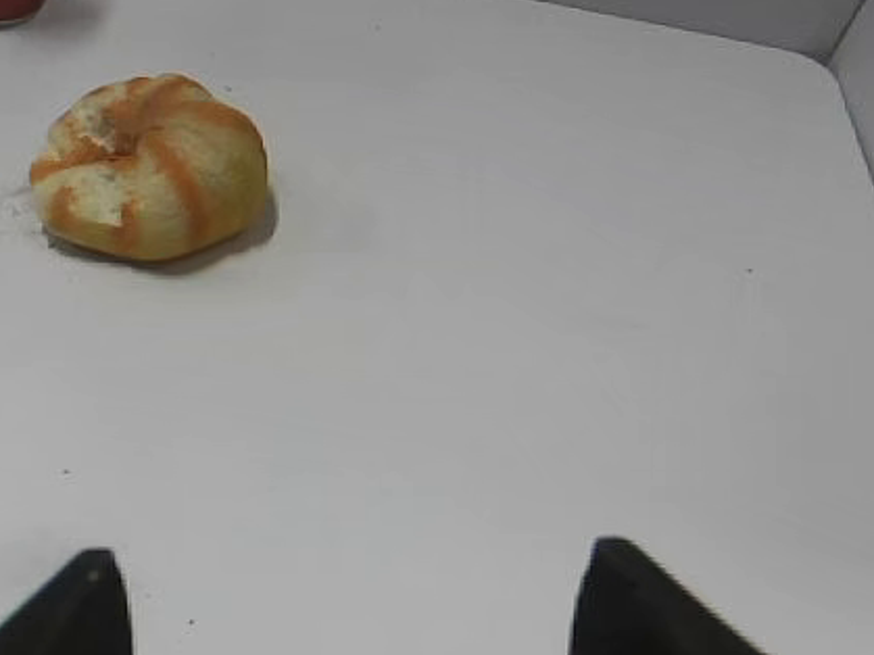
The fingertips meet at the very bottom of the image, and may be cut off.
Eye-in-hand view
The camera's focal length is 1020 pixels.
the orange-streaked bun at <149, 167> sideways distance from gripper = 3.2 inches left
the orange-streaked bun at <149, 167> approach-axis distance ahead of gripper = 12.9 inches
